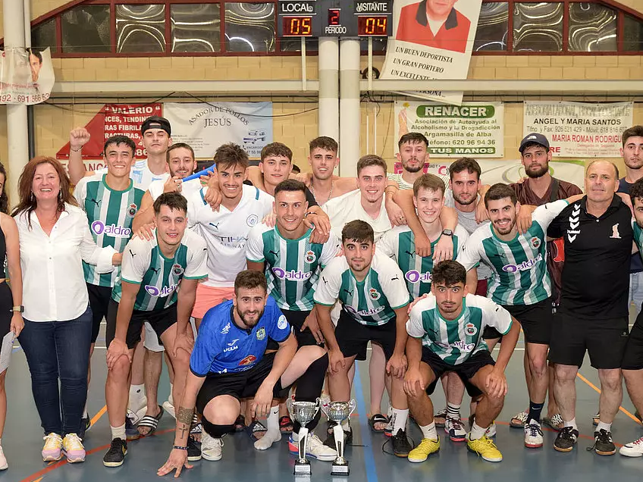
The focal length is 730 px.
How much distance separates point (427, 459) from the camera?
537 cm

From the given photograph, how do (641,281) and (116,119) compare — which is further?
(116,119)

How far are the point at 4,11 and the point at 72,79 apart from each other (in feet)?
6.40

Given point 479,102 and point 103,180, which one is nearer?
point 103,180

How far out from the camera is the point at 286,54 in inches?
652

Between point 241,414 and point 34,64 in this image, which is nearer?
point 241,414

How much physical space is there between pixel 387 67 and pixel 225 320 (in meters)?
12.0

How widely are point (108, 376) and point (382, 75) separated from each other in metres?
12.2

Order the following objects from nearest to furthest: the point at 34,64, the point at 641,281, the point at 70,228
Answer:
the point at 70,228 → the point at 641,281 → the point at 34,64

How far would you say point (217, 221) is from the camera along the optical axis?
587 centimetres

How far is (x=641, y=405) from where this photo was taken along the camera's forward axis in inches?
215

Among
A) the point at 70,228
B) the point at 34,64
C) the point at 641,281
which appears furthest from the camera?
the point at 34,64

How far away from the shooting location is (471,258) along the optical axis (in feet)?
18.3

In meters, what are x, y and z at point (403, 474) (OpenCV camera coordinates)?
(0.57, 1.62, 5.08)

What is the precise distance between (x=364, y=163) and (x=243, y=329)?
1681 mm

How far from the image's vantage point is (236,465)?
5.25 meters

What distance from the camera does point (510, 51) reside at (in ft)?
54.5

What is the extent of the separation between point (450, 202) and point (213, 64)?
11562 mm

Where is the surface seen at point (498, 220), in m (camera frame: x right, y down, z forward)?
(1.30, -0.15, 5.37)

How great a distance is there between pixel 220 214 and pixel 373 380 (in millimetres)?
1904

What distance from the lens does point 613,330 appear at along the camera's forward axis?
5.42m

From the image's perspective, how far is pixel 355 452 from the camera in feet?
18.0

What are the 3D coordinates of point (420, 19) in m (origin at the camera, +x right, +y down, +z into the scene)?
(2.14, -4.79, 15.88)
